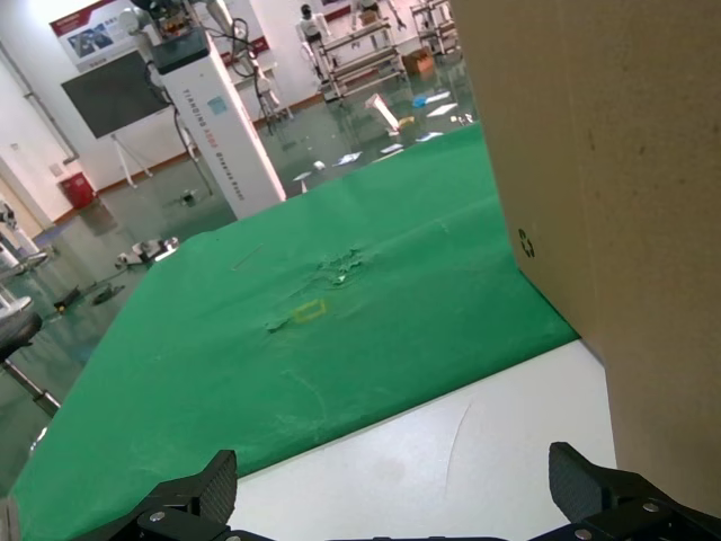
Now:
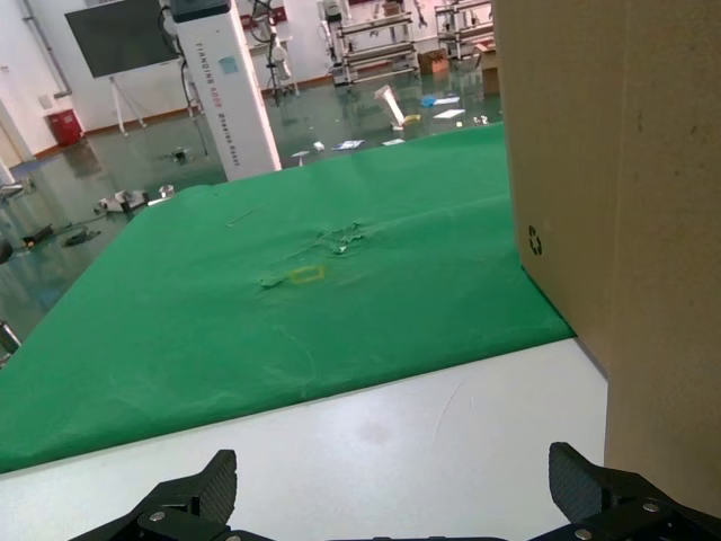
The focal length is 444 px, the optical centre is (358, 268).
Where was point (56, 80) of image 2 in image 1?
[63, 147]
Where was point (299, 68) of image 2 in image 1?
[288, 91]
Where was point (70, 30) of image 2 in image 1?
[68, 99]
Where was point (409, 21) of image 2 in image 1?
[388, 27]
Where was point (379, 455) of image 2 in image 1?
[394, 494]
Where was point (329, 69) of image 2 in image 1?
[318, 87]
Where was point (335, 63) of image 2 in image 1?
[322, 81]
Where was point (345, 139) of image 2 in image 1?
[344, 153]
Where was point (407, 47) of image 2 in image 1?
[390, 52]
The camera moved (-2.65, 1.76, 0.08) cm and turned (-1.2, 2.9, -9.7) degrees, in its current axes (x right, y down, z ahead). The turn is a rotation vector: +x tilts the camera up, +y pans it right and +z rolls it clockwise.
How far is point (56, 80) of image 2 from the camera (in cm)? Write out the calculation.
Match in image 1: (63, 147)
Lens distortion: small
Corrected for the turn = (63, 147) rotated by (1.2, -2.9, 9.7) degrees = (54, 80)
Parallax in x = 54 - 56 = -2 px, too small to triangulate
Estimated depth ≈ 570.5 cm
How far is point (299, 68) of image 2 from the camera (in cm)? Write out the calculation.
Match in image 1: (288, 91)
Lens distortion: small
Corrected for the turn = (288, 91) rotated by (1.2, -2.9, 9.7) degrees = (296, 67)
Parallax in x = 296 - 299 = -3 px, too small to triangulate
Estimated depth ≈ 584.0 cm
